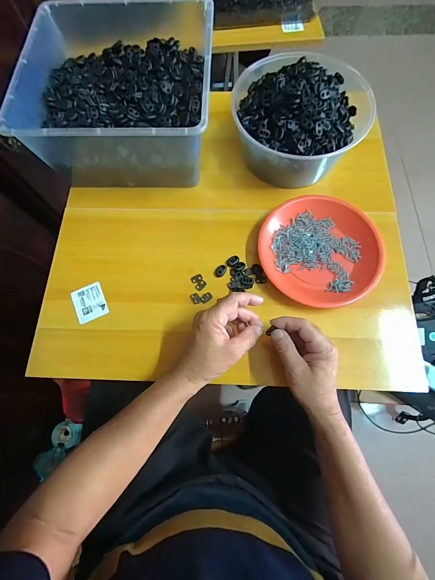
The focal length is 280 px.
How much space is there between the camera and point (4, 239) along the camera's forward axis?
0.57 m

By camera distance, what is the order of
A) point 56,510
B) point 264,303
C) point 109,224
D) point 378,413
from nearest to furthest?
point 56,510 → point 264,303 → point 109,224 → point 378,413

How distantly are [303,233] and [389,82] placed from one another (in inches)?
63.46

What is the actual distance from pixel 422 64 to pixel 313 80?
152.0 cm

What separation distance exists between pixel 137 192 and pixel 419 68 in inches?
67.74

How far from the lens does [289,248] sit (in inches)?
18.17

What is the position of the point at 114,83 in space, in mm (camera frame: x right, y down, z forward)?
(-189, -377, 504)

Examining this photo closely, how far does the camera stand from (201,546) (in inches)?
11.76

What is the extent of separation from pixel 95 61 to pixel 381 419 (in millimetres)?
1182

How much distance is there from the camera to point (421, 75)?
4.553ft

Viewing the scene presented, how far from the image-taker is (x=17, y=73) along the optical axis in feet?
1.40

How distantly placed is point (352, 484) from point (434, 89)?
72.42 inches

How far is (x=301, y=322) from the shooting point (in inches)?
14.18

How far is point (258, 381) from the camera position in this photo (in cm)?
40.2

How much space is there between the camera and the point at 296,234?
46.9 centimetres

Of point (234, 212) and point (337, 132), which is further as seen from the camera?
point (234, 212)

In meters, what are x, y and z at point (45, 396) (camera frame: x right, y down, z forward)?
(-0.447, 0.276, 0.716)

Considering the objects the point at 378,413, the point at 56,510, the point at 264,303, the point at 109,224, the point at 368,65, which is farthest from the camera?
the point at 368,65

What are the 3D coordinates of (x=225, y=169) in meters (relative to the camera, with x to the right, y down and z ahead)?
(0.015, -0.237, 0.541)

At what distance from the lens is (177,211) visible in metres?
0.58

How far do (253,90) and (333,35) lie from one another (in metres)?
1.56

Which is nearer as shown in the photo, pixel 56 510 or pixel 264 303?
pixel 56 510
